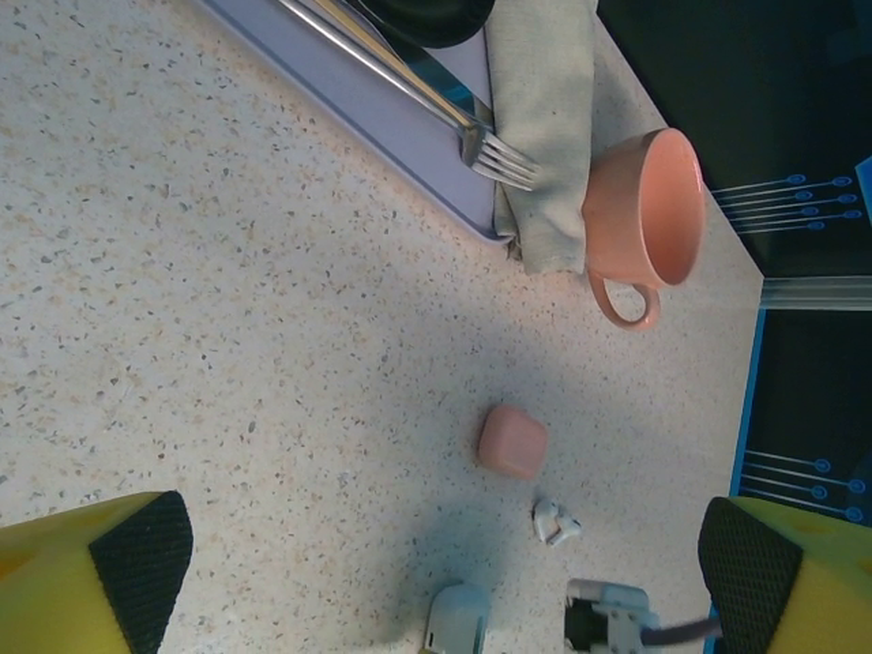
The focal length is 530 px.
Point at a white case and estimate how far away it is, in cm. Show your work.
Location: (457, 626)
Endpoints: (428, 615), (486, 625)
Size in pixels = √((486 - 428)² + (625 - 615)²) = 59 px
True size ≈ 3.9 cm
Distance from the camera = focal length · true size / size in pixels = 530 · 3.9 / 59 = 35.0 cm
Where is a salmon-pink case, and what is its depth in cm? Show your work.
Location: (514, 439)
Endpoints: (503, 473), (523, 411)
Size in pixels = √((523 - 503)² + (473 - 411)²) = 65 px
True size ≈ 4.5 cm
Distance from the camera = focal length · true size / size in pixels = 530 · 4.5 / 65 = 36.7 cm
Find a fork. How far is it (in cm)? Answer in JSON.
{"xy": [477, 143], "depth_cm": 33.8}
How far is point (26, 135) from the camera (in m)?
0.19
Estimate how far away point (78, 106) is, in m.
0.20
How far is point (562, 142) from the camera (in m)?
0.37
